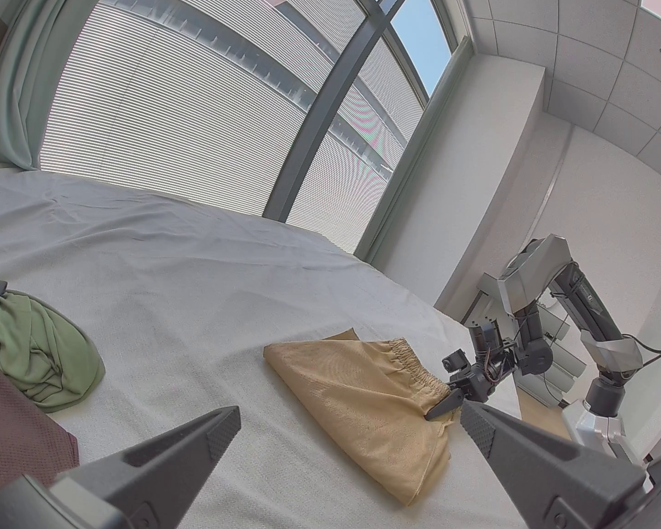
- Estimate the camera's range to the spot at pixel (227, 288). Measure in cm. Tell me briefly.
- The depth of the spot at pixel (227, 288) is 44 cm.
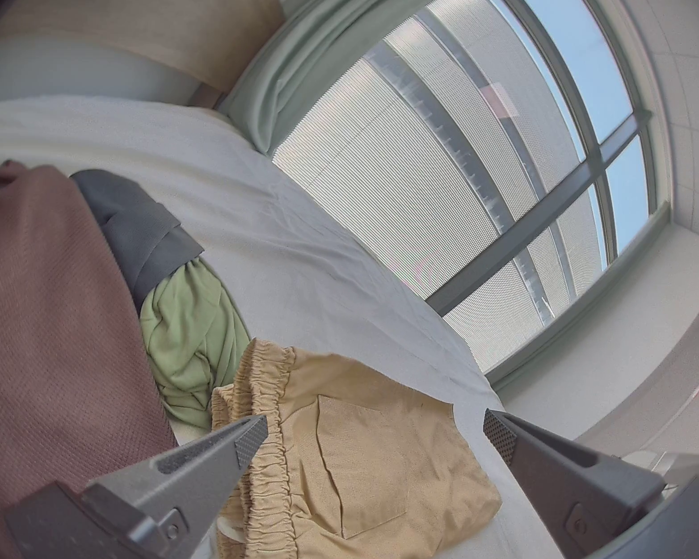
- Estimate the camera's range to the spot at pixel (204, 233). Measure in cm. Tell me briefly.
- The depth of the spot at pixel (204, 233) is 28 cm.
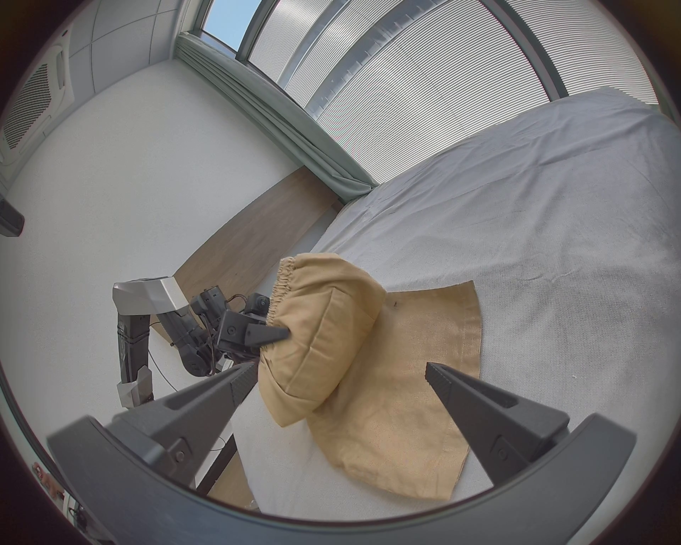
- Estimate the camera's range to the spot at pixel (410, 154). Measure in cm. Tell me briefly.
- The depth of the spot at pixel (410, 154) is 101 cm.
